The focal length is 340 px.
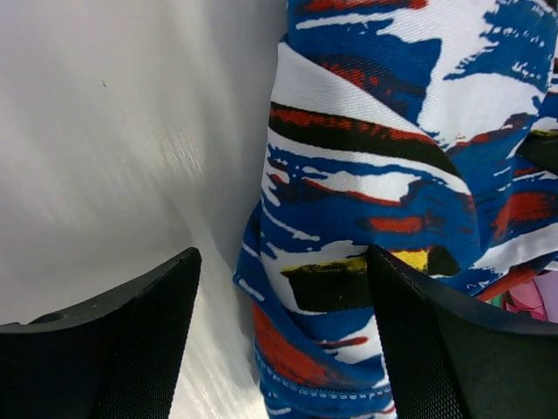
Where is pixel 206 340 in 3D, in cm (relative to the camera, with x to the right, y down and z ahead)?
(-3.9, 6.6, 17.3)

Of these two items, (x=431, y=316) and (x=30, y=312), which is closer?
(x=431, y=316)

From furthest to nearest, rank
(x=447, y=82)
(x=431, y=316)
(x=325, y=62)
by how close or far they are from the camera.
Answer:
1. (x=447, y=82)
2. (x=325, y=62)
3. (x=431, y=316)

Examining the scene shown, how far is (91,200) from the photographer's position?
12.7cm

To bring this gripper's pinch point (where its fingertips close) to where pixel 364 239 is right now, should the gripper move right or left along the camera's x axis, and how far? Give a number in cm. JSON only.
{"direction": "right", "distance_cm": 3.3}

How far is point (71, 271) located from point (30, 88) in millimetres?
65

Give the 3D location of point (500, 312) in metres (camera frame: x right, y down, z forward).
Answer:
(0.050, 0.024, 0.079)

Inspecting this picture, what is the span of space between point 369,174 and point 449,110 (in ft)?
0.172

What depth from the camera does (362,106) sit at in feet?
0.379

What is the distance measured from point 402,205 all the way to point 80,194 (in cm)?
12.2

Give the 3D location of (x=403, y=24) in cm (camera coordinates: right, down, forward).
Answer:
(4.0, -6.2, 11.2)

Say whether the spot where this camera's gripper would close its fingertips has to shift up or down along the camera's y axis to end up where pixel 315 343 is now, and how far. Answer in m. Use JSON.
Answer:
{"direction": "down", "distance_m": 0.037}

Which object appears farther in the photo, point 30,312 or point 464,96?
point 464,96

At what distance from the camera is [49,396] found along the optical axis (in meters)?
0.059

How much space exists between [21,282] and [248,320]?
10.5 cm

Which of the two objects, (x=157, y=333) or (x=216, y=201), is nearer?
(x=157, y=333)

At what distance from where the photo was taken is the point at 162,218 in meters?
0.145

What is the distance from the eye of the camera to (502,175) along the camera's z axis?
192mm

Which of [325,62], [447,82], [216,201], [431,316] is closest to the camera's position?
[431,316]

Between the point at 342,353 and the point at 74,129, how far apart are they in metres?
0.135

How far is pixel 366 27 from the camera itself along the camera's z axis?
0.361 feet

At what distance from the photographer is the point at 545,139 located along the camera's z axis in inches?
8.05

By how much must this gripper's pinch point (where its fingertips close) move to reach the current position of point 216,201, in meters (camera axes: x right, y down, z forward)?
(-0.029, -0.023, 0.010)

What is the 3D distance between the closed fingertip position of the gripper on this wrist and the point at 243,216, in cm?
3.2

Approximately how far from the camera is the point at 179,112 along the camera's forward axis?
140 mm

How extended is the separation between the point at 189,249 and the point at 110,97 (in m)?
0.064

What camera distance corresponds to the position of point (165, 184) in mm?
143
